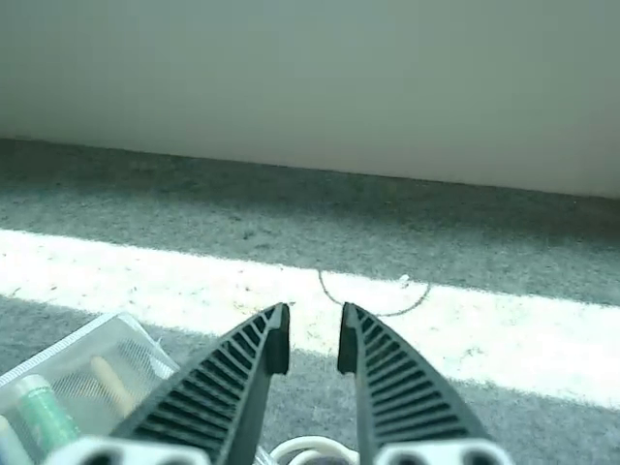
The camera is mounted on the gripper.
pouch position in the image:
(92, 368)
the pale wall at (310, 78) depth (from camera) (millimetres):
450
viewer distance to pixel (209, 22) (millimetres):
432
